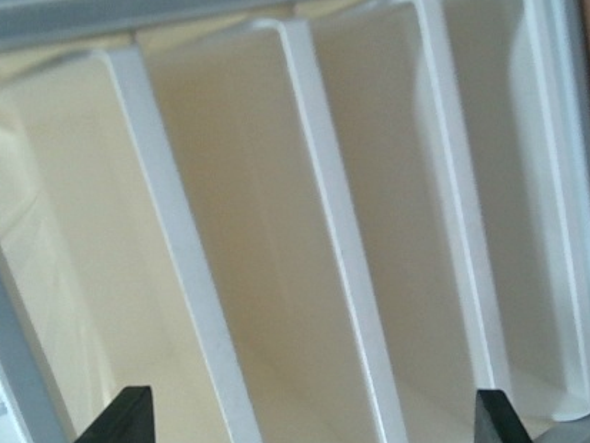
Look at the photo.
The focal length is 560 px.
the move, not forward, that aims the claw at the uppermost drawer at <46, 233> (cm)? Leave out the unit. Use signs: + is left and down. (11.2, -4.7)
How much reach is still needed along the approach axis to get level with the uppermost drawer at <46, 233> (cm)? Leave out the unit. 6.3
